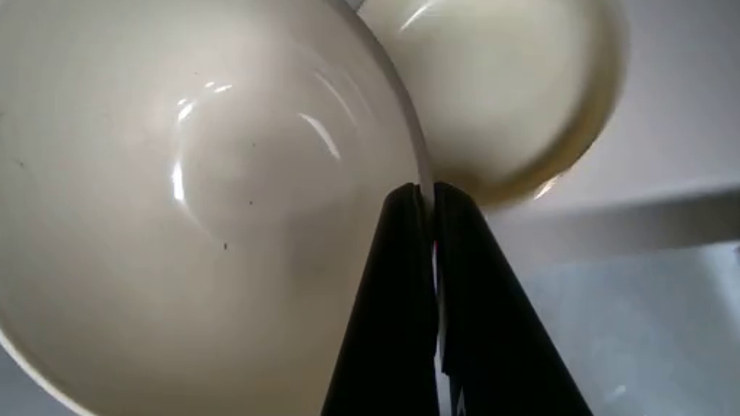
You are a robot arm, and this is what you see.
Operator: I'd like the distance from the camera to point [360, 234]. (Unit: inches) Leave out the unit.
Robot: 6.6
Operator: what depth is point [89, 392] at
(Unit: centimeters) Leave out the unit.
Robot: 15.7
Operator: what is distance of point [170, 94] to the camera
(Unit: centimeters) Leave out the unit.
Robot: 18.3
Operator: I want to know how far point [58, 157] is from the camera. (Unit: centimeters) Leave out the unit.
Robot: 17.4
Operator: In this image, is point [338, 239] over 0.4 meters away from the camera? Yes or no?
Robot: no
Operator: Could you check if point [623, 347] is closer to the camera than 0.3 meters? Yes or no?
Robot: no
